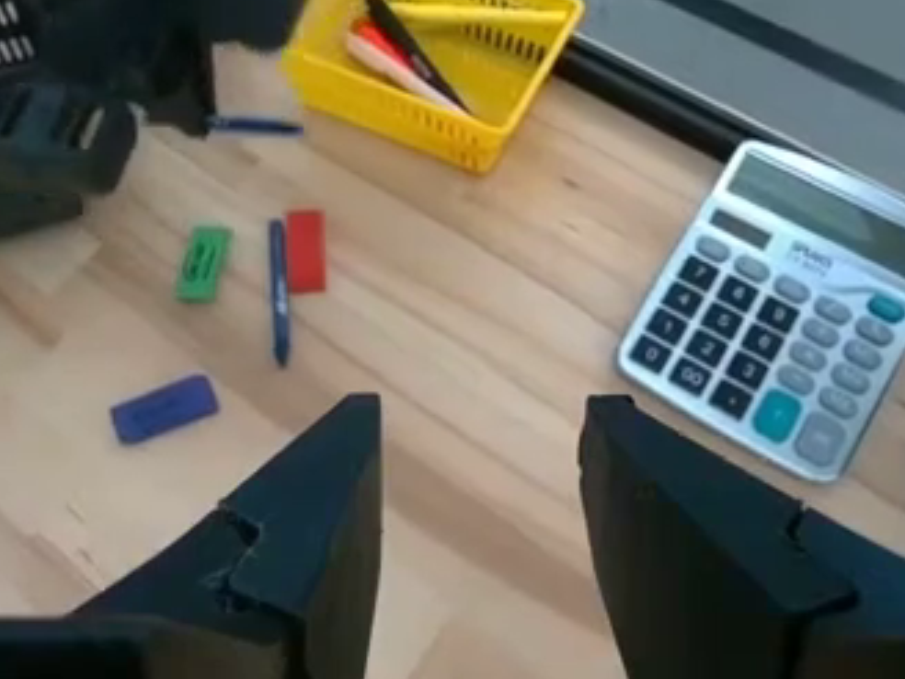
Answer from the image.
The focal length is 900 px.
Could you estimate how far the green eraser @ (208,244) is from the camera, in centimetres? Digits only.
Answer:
49.1
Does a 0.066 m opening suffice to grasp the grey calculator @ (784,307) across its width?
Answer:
nope
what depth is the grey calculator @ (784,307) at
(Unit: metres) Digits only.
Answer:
0.446
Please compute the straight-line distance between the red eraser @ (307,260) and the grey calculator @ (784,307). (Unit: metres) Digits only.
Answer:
0.247
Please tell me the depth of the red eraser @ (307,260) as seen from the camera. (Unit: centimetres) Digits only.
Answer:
48.6
